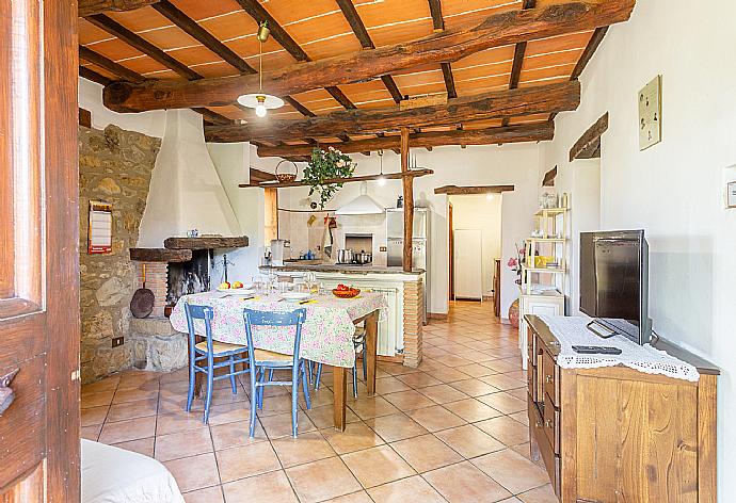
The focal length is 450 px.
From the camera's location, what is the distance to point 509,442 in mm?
3039

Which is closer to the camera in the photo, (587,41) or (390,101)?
(587,41)

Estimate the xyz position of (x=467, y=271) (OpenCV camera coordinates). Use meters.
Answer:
(2.20, 0.44, 9.88)

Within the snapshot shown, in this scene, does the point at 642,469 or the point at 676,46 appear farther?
the point at 676,46

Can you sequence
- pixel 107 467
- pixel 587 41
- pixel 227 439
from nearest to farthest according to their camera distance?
pixel 107 467 → pixel 227 439 → pixel 587 41

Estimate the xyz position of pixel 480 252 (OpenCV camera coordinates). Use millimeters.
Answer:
(2460, 12, 9797)

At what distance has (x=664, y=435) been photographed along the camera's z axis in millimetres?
1836

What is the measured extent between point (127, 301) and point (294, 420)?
8.88 ft

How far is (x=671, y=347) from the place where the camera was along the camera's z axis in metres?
2.19

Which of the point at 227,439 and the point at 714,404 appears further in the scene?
the point at 227,439

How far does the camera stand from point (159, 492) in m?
1.20

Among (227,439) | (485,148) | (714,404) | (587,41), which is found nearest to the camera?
(714,404)

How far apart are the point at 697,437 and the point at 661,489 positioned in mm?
258

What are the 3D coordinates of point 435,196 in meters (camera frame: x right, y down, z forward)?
(1.18, -0.96, 7.81)

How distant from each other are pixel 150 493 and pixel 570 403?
1.63m

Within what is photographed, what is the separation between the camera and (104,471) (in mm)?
1212

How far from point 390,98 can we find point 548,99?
171cm

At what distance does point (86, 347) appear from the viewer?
430cm

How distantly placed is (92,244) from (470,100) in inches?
165

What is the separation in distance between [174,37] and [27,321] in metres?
3.67

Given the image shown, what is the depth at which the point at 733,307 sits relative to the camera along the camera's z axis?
177cm

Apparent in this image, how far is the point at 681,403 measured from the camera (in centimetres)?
183

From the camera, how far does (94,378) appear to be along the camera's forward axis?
170 inches
